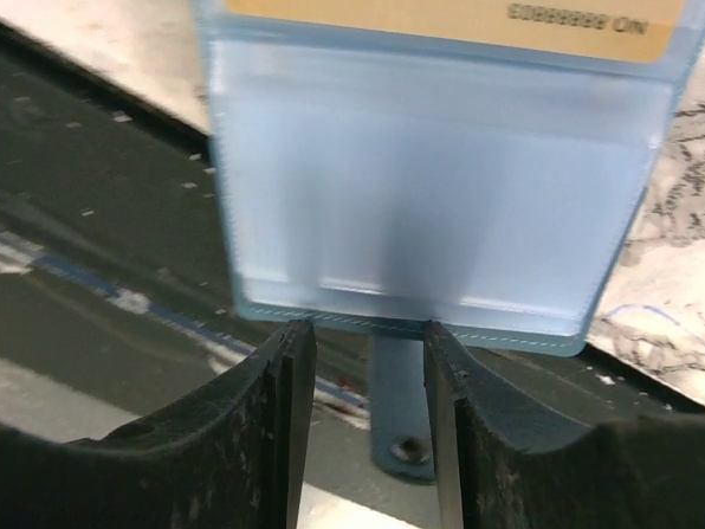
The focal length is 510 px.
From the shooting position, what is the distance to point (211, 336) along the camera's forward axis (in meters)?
0.176

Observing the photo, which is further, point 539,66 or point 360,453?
point 360,453

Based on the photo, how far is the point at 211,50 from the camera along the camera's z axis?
112 mm

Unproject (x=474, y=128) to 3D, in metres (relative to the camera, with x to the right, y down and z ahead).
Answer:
(0.027, -0.029, 0.110)

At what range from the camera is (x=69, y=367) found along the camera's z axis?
0.198 m

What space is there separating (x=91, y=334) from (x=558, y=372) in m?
0.159

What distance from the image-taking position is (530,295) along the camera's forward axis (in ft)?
0.437

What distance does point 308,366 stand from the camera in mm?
137

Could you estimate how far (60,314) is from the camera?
0.180 metres

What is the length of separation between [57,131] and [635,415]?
7.72 inches

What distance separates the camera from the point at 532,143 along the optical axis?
0.109m

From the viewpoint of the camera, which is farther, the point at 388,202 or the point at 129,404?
the point at 129,404

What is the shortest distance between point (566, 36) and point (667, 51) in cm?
1.9

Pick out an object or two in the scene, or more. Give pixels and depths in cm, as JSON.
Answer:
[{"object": "black rail", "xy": [23, 159], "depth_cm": 14.7}]

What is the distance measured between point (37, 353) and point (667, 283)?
0.700ft

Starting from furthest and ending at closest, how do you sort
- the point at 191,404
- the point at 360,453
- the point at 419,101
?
the point at 360,453 → the point at 419,101 → the point at 191,404

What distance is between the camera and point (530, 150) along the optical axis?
0.361ft

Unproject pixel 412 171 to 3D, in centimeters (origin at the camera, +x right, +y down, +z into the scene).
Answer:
(1.4, -2.2, 11.9)
